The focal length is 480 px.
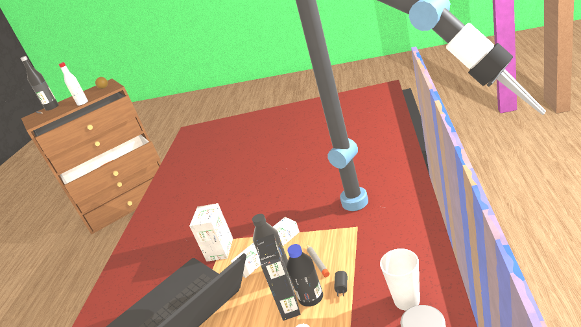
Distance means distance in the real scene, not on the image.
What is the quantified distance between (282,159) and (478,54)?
898 mm

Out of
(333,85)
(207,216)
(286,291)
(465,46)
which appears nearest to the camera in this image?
(465,46)

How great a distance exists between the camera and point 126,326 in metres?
1.178

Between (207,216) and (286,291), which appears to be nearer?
(286,291)

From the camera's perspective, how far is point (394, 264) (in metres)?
1.023

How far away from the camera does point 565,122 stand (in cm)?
251.3

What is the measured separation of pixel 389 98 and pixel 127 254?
1099 mm

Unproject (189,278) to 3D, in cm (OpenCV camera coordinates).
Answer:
(-26.6, 30.2, 126.5)

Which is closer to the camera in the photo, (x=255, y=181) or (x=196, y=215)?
(x=196, y=215)

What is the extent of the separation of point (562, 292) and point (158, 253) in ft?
4.495

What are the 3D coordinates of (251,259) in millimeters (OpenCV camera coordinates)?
(-100, 243, 1224)

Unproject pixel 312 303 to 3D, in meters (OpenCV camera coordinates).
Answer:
(0.049, 0.317, 1.087)

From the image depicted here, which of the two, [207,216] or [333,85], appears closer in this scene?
[333,85]

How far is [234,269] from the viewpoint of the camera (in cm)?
104.1

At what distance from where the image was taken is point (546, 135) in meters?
2.457

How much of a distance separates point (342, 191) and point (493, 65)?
2.126ft

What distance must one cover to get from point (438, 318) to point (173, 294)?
65.4cm

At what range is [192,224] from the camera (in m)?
1.260

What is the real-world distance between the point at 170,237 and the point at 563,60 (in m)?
2.132

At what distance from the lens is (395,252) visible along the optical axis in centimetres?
101.1

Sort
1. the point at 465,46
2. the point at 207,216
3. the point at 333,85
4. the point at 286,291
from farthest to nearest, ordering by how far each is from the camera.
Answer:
the point at 207,216, the point at 333,85, the point at 286,291, the point at 465,46

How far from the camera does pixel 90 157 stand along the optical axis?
267.2 cm

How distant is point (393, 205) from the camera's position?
1.313m
